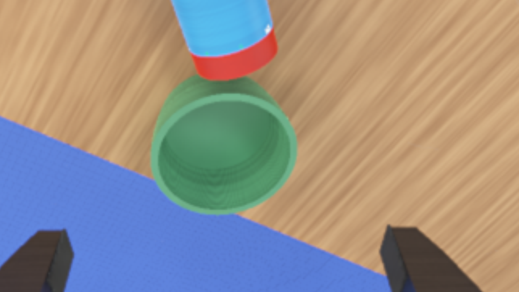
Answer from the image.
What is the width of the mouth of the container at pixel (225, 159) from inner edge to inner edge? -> 8.3 centimeters
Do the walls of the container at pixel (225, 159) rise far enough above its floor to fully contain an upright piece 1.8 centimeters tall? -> Yes
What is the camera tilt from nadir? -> 36 degrees
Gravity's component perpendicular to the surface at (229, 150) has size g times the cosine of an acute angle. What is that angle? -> 0 degrees
